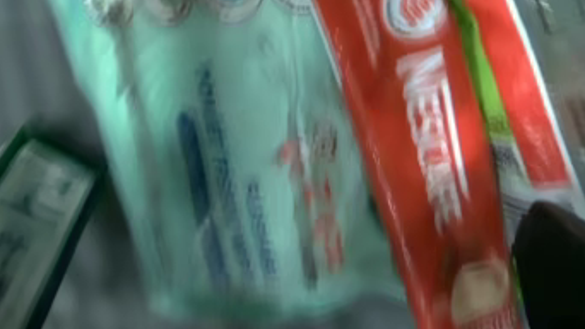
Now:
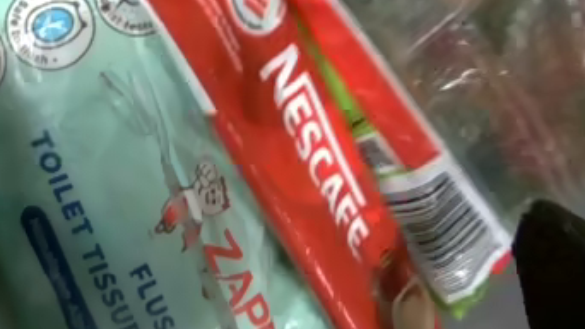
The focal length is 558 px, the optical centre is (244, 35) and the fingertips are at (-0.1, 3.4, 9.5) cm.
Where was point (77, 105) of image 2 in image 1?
[235, 54]
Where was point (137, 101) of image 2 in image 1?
[281, 64]
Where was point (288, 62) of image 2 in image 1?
[428, 66]
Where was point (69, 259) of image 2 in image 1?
[203, 157]
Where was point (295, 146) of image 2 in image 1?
[410, 132]
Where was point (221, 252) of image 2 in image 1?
[316, 194]
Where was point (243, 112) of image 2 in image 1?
[364, 96]
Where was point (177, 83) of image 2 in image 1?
[319, 58]
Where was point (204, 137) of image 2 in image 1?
[328, 104]
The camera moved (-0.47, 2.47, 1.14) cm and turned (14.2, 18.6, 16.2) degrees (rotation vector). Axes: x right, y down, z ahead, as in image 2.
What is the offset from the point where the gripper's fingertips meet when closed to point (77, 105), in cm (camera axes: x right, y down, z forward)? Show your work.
Match in image 1: (235, 54)
Lens distortion: small
With the camera's turn undone = (235, 54) rotated by (-14.2, -18.6, -16.2) degrees = (71, 231)
Disparity in y = 231 - 105 = 126 px
Pixels from centre = 231 - 35 = 196 px
Depth = (focal length * move down - pixels from centre * move ahead) / disparity = (558 * 2.47 - 196 * 1.14) / 126 = (1378.26 - 223.44) / 126 = 1154.82 / 126 = 9.2 cm
Right of the camera = (x - centre x) * depth / focal length = (77 - 244) * 9.2 / 558 = -2.8 cm
Down from the camera = (y - centre y) * depth / focal length = (105 - 35) * 9.2 / 558 = 1.2 cm
Offset = (right, down, depth) - fingertips = (-2.8, 1.2, 9.2) - (-0.1, 3.4, 9.5) = (-2.7, -2.2, -0.3) cm
Between the fingers? no
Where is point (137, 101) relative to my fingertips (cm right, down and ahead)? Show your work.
Match in image 1: (281, 64)
Lens distortion: small
With the camera's turn undone = (281, 64) rotated by (-14.2, -18.6, -16.2) degrees = (124, 224)
Disparity in y = 224 - 101 = 123 px
Pixels from centre = 224 - 35 = 189 px
Depth = (focal length * move down - pixels from centre * move ahead) / disparity = (558 * 2.47 - 189 * 1.14) / 123 = (1378.26 - 215.46) / 123 = 1162.8 / 123 = 9.5 cm
Right of the camera = (x - centre x) * depth / focal length = (137 - 244) * 9.5 / 558 = -1.8 cm
Down from the camera = (y - centre y) * depth / focal length = (101 - 35) * 9.5 / 558 = 1.1 cm
Offset = (right, down, depth) - fingertips = (-1.8, 1.1, 9.5) - (-0.1, 3.4, 9.5) = (-1.7, -2.3, 0.0) cm
Between the fingers? no
